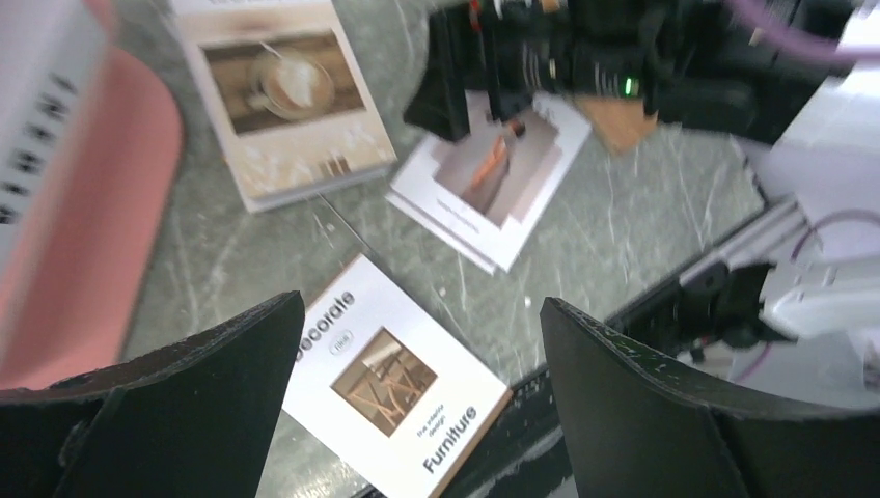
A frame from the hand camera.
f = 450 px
Is the end effector positioned to the right of the coffee-photo book at pixel <303, 139>?
A. Yes
B. No
A. Yes
in the photo, which way should the gripper shift sideways to get in line with the plain white book at pixel <395, 396>?
A. right
B. left
B. left
Against the plain white book at pixel <395, 396>, is the coffee-photo book at pixel <303, 139> down or up in the picture?
A. down
B. up
B. up
